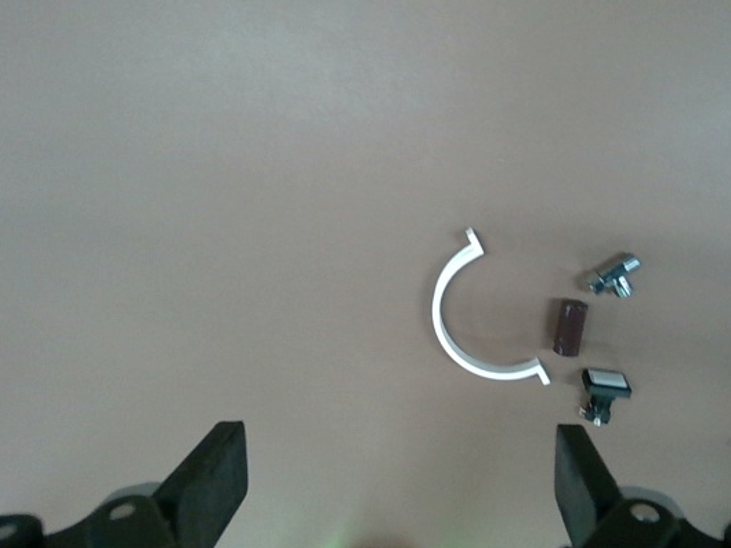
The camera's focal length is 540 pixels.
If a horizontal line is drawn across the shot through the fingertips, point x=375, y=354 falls above it.
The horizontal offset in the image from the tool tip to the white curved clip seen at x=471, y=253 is 5.1 centimetres right.
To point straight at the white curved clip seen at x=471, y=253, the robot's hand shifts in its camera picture up.
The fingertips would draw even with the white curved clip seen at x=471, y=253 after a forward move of 43.2 centimetres.
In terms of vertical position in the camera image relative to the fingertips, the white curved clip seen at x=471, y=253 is further up.
